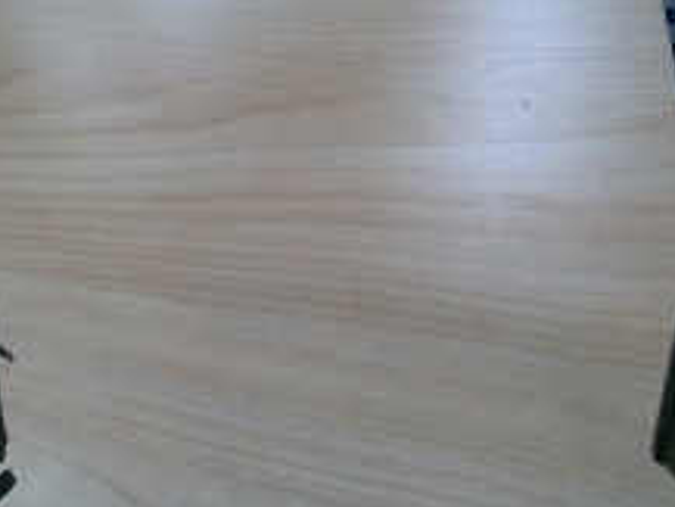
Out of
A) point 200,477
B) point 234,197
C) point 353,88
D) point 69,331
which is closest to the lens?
point 200,477

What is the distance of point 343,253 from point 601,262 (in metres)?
0.057

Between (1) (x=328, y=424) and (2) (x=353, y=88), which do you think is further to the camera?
(2) (x=353, y=88)

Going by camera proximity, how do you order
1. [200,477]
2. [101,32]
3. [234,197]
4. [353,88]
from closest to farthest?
[200,477]
[234,197]
[353,88]
[101,32]

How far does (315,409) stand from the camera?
0.129 meters

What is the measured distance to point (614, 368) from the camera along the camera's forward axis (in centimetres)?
13.6

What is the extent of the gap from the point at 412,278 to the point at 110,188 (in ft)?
0.272

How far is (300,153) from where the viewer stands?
0.605 ft

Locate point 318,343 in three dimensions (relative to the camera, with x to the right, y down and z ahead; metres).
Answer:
(-0.004, 0.019, 0.140)

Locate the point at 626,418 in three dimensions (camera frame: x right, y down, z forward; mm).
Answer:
(53, 31, 129)

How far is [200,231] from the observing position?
16.4cm

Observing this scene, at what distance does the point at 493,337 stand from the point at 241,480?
2.31 inches

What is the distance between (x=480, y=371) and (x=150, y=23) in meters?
0.172

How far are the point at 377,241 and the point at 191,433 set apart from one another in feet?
0.208

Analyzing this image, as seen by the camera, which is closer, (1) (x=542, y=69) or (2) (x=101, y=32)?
(1) (x=542, y=69)

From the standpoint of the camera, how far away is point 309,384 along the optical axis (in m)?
0.133

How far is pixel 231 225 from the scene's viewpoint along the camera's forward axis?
0.541 feet

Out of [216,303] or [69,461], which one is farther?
[216,303]

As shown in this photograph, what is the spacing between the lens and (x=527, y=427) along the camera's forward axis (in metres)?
0.127

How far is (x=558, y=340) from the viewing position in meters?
0.141

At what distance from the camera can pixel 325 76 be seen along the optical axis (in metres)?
0.211

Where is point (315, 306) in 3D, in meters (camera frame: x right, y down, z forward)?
(-0.005, 0.012, 0.147)

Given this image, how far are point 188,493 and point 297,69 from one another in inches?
5.48
